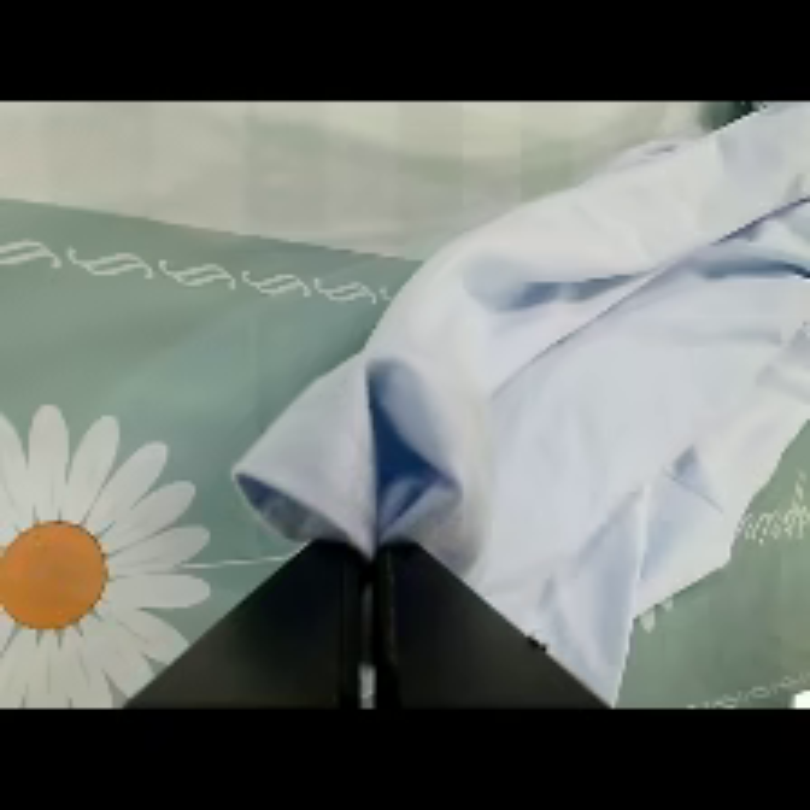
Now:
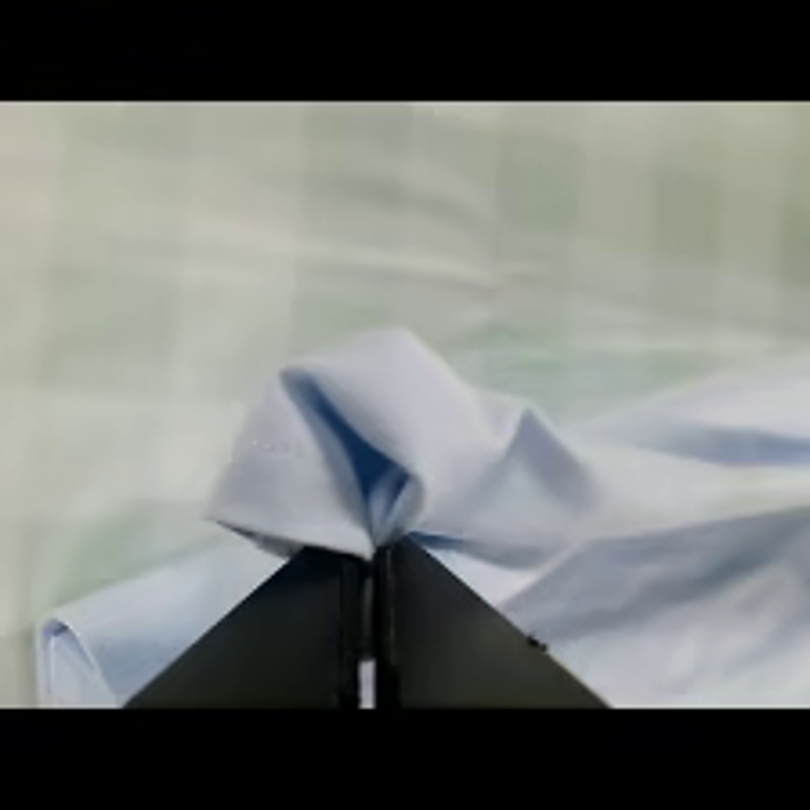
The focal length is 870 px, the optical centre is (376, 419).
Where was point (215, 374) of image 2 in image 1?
out of view
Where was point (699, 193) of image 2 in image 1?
out of view
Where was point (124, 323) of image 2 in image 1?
out of view
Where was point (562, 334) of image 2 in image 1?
out of view
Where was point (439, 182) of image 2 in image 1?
out of view
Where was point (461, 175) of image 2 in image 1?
out of view
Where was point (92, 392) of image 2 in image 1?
out of view
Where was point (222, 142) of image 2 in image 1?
out of view
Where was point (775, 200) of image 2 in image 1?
out of view
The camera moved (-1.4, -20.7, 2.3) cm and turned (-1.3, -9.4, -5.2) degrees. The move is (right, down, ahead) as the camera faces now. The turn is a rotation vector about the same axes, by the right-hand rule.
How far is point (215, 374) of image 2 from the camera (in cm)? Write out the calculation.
Same point in image 1: out of view, so can't triangulate
Depth ≈ 29.1 cm
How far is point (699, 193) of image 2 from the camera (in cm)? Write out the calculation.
Same point in image 1: out of view, so can't triangulate
Depth ≈ 38.9 cm
